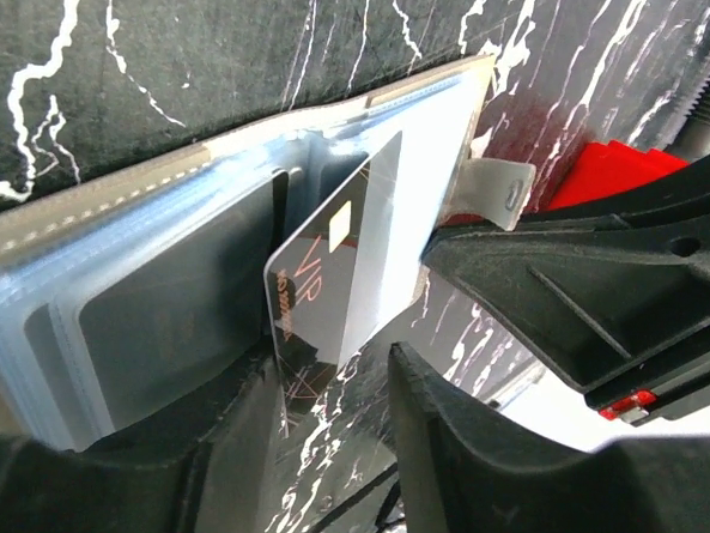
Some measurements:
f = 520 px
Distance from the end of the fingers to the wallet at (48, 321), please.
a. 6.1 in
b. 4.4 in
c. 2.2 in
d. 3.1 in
d
